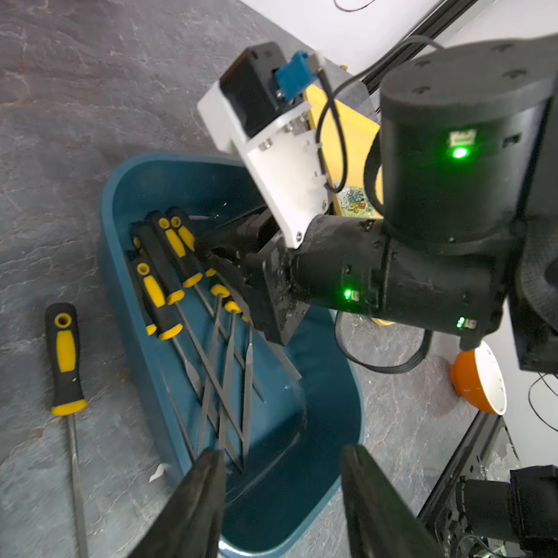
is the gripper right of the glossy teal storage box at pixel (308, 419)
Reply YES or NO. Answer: NO
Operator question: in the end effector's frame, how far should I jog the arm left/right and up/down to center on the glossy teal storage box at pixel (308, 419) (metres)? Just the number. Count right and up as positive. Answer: [0.025, -0.156]
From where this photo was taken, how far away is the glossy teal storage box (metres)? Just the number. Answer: 0.298
